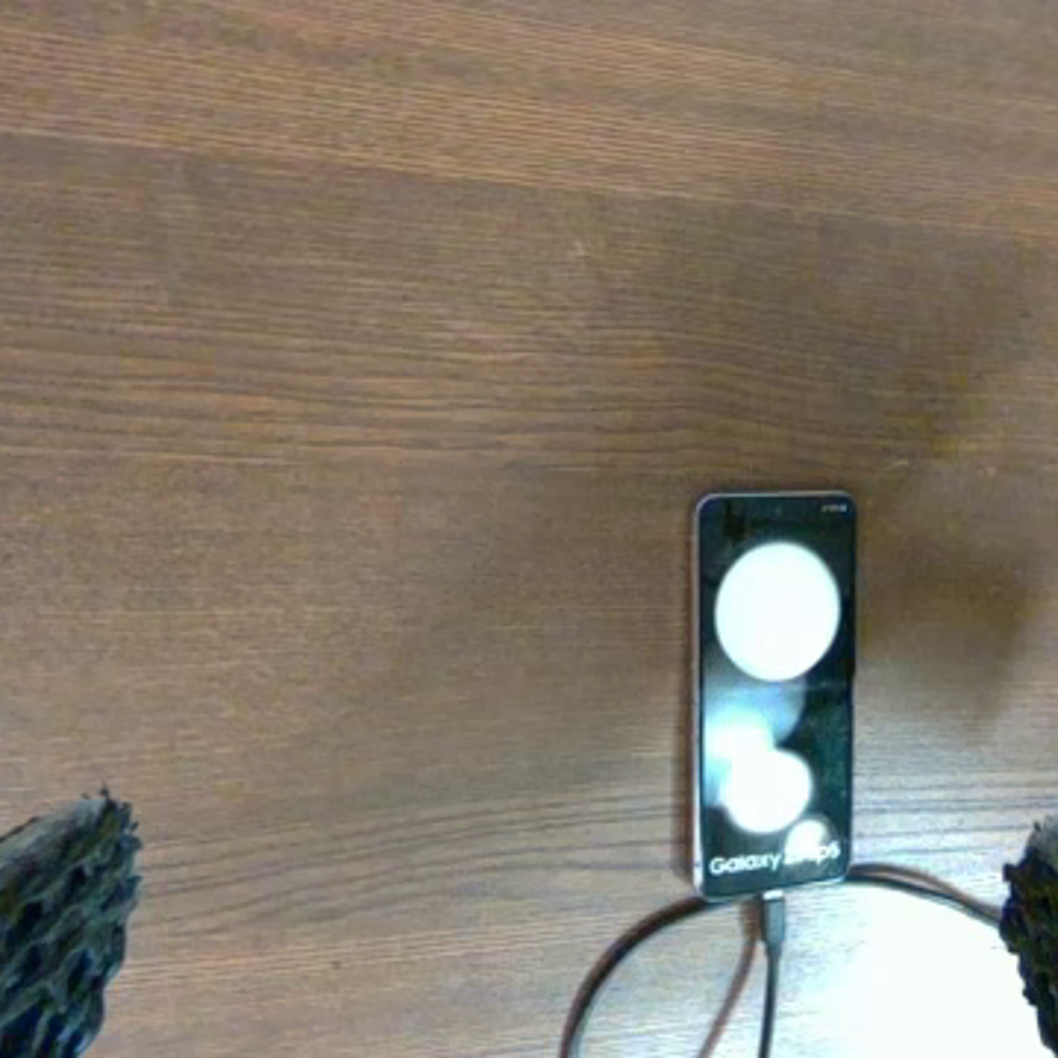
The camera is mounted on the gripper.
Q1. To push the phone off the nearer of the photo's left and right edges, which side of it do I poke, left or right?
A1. Left

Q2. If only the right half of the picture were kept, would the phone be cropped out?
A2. No

